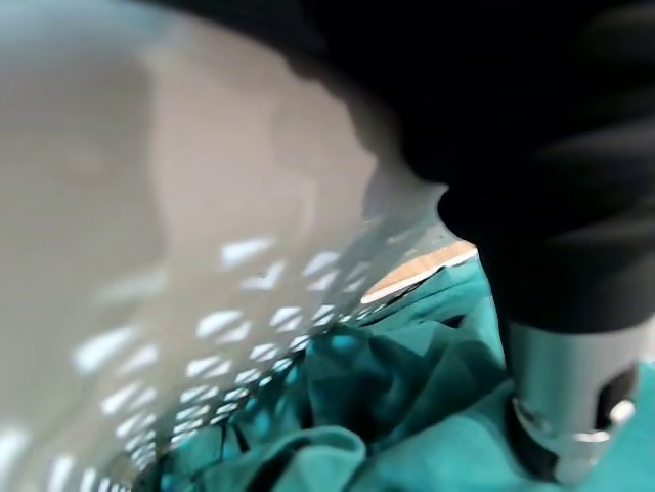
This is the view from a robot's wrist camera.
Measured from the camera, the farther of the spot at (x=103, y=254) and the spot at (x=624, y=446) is the spot at (x=624, y=446).
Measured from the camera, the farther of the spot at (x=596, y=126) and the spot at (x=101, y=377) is the spot at (x=101, y=377).
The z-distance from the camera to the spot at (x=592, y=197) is two inches.
